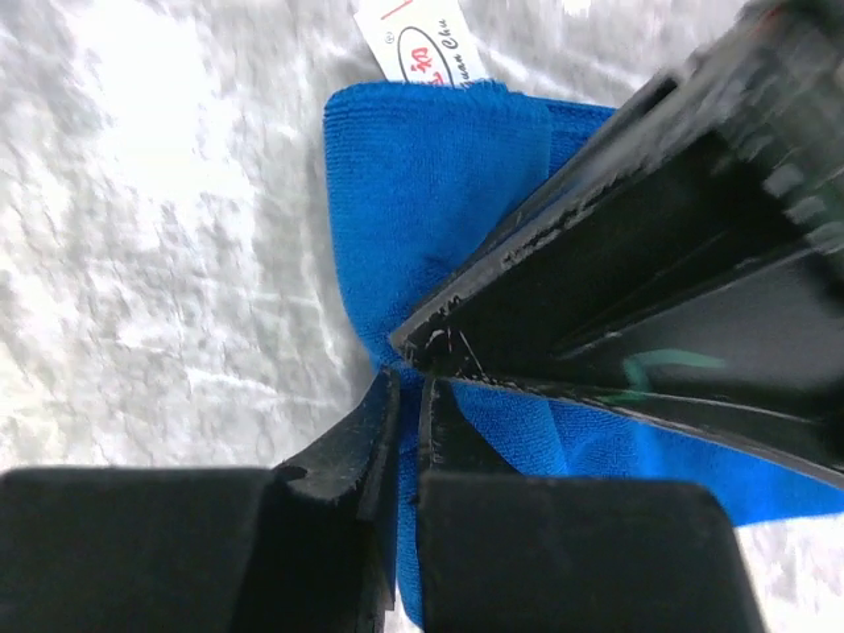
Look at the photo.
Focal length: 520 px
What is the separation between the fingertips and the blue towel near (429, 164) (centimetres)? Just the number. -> 6.1
